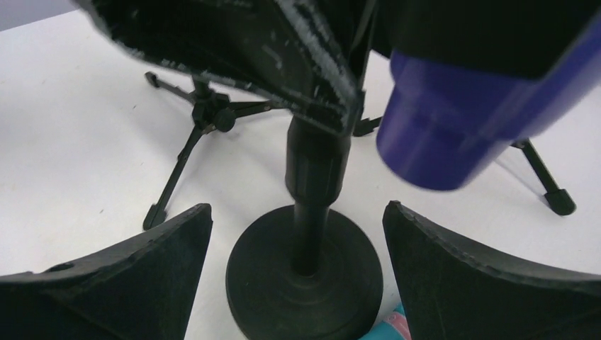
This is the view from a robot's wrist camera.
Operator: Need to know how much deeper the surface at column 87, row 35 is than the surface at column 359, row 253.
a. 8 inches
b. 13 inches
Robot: a. 8 inches
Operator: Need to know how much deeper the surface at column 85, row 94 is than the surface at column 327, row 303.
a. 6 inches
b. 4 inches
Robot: a. 6 inches
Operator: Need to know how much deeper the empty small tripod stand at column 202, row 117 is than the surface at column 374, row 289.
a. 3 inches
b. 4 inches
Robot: a. 3 inches
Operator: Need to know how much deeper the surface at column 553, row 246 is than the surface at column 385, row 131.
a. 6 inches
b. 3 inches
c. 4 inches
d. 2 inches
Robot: a. 6 inches
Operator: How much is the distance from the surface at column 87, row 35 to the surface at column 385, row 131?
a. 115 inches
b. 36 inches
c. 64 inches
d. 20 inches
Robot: d. 20 inches
